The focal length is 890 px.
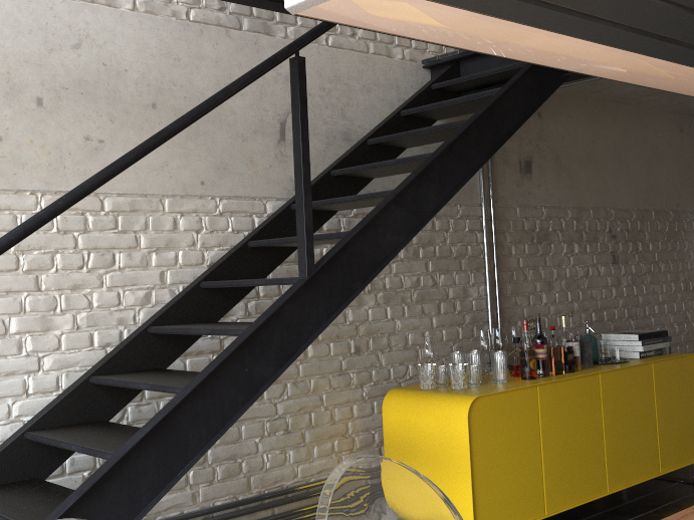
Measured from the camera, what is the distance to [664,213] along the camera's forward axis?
6.64m

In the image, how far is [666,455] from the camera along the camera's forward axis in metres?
5.19

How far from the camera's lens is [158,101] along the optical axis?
3783mm

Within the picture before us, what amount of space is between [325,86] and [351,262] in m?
1.47

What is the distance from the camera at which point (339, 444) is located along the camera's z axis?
439 cm

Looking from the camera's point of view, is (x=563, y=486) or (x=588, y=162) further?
(x=588, y=162)

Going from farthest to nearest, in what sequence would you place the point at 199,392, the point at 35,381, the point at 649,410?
the point at 649,410
the point at 35,381
the point at 199,392

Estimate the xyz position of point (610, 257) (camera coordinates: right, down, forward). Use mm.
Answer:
(1804, -20, 6102)

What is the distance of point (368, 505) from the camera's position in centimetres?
192

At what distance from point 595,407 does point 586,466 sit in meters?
0.31

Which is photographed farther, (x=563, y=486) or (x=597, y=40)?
(x=563, y=486)

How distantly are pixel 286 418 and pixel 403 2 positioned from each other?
3435 mm

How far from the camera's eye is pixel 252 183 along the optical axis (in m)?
4.10

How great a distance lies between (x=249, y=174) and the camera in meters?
4.09

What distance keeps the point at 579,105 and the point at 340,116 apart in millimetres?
2187

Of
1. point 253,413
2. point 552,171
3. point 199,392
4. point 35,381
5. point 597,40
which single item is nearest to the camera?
point 597,40

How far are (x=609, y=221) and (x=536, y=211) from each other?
0.83m

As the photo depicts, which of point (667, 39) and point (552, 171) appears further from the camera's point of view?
point (552, 171)

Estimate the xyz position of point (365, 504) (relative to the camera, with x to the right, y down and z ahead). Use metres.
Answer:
(0.04, 0.52, 1.92)

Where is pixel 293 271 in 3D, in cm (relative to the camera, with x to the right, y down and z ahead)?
(-25, 5, 425)

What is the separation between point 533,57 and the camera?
1.19 meters

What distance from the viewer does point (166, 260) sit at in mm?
3782

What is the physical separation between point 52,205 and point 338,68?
2300 millimetres
